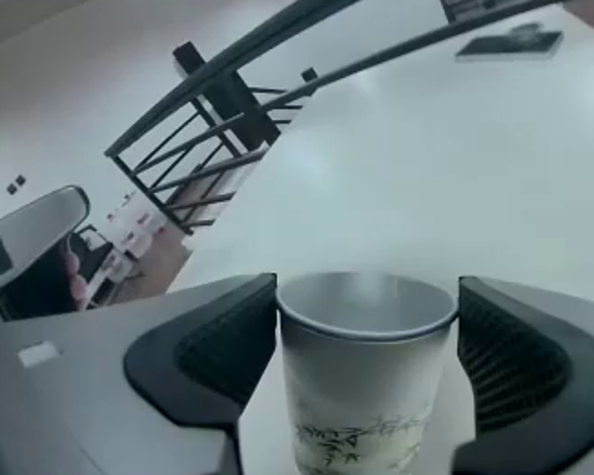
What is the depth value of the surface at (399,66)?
Roughly 45 cm
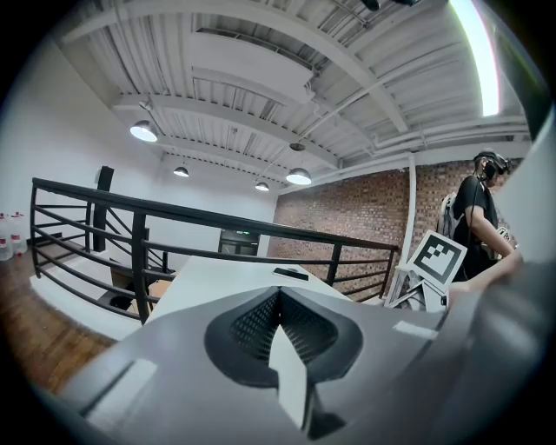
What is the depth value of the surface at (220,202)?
Roughly 518 cm
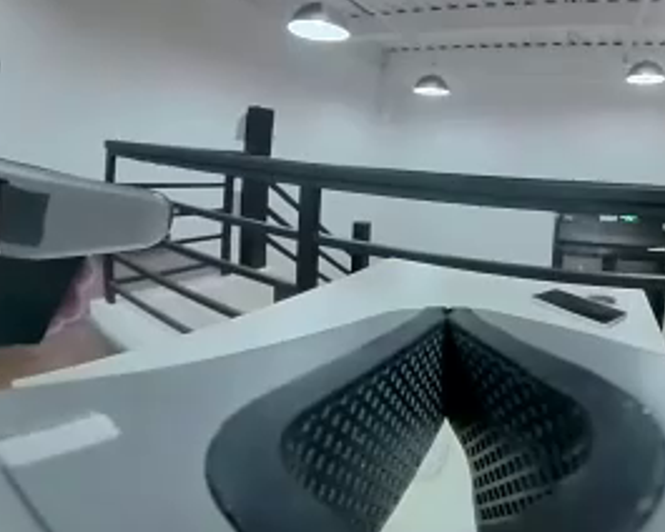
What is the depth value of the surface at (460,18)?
Roughly 389 cm
